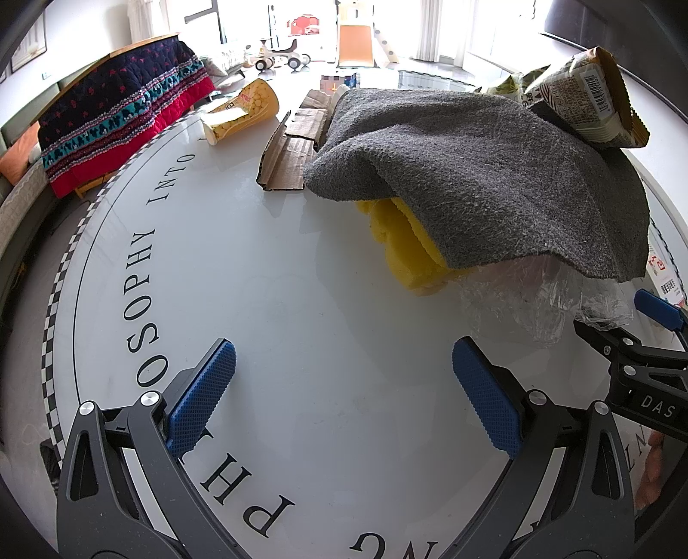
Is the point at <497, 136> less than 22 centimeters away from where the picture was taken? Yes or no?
Yes.
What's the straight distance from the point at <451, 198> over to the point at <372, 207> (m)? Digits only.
0.066
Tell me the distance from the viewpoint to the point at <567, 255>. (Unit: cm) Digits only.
6.2
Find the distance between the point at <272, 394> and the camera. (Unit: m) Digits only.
0.101
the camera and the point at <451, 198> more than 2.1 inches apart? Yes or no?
Yes.
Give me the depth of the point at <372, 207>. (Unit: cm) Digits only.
13.8
